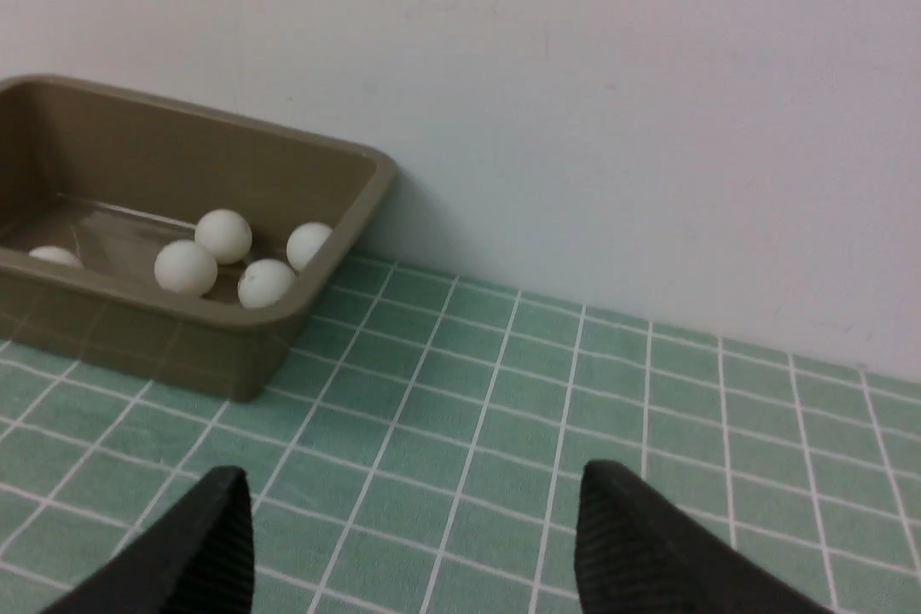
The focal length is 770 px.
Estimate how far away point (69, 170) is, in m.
0.607
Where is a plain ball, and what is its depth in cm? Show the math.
Location: (222, 235)
Endpoints: (204, 216), (246, 254)
Apparent span = sqrt((246 - 204)**2 + (254 - 216)**2) = 57 px
Actual span ~ 4.0 cm
Distance from the camera = focal length * actual span / apparent span = 770 * 4.0 / 57 = 54.0 cm
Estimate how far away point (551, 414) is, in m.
0.478
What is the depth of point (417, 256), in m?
0.597
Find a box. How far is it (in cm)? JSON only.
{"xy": [85, 167], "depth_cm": 60.1}
